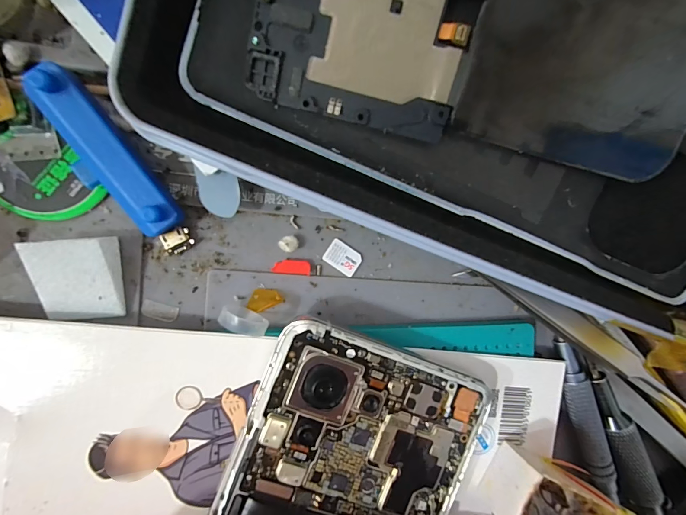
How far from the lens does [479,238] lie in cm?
8.6

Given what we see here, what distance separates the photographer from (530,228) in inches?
3.67

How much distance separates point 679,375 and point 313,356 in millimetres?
146

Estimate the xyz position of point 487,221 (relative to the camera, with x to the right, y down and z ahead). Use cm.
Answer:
(4.1, -1.0, 9.1)

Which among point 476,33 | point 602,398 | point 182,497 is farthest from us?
point 602,398

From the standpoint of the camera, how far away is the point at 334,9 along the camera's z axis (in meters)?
0.078

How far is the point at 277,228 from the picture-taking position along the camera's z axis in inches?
4.25

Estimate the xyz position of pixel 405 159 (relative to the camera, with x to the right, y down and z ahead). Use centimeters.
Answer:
(1.7, -2.7, 8.9)

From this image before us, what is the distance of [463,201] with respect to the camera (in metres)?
0.091

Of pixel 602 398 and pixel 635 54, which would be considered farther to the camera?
pixel 602 398

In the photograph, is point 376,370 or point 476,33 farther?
point 376,370

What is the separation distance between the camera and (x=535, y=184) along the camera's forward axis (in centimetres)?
9.1

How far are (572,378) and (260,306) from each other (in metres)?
0.119

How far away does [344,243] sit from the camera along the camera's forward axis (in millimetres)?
112

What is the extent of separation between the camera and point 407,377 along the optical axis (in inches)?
4.05

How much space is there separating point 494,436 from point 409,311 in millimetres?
55

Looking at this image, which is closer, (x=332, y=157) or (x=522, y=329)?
(x=332, y=157)

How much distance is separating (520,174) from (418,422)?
8.3 centimetres

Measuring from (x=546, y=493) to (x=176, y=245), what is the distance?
0.496 feet

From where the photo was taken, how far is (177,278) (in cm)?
10.4

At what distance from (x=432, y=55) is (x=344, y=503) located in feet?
0.438

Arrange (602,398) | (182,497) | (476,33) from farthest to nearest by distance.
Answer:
(602,398) > (182,497) > (476,33)

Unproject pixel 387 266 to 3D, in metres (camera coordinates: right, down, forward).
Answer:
(0.016, 0.003, 0.115)
